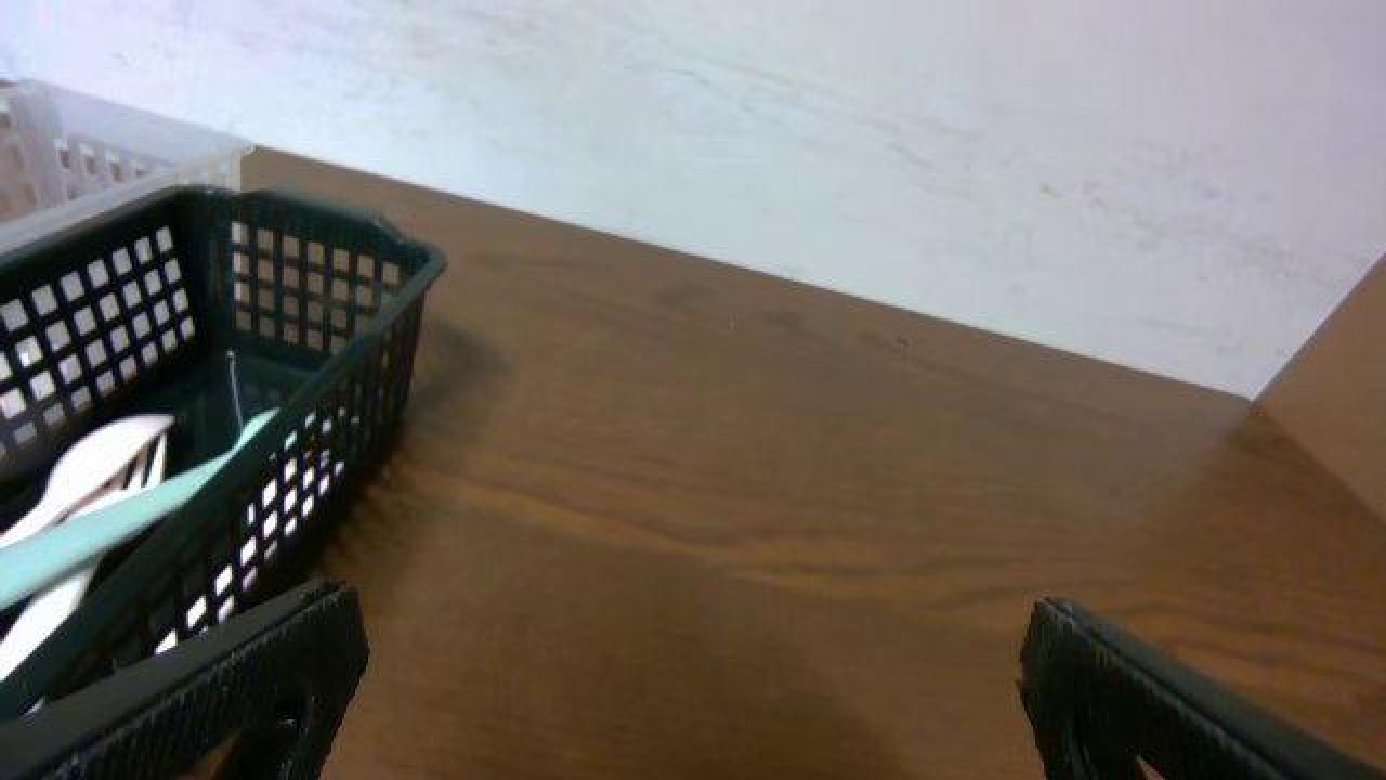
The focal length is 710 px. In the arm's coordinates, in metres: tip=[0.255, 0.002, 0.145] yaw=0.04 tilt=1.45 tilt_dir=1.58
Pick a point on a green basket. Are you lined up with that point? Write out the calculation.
Green basket: pixel (325, 326)
Where the gripper would land if it went straight down: below the image
Gap right in the image ≈ -0.159 m
Gap up in the image ≈ 0.243 m
Image right, in the arm's axes = (cos(yaw), sin(yaw)) = (cos(0.04), sin(0.04)) = (0.999, 0.040)
Image up, in the arm's axes = (-sin(yaw), cos(yaw)) = (-0.040, 0.999)
Move = gap right · image right + gap up · image up = -0.159 · (0.999, 0.040) + 0.243 · (-0.040, 0.999) = (-0.169, 0.236) m
New position = tip + move = (0.255, 0.002) + (-0.169, 0.236) = (0.086, 0.238) m
Distance to move = √((-0.169)² + 0.236²) = 0.290 m
Lined up (within 0.02 m)? 0.290 ≥ 0.02, so no
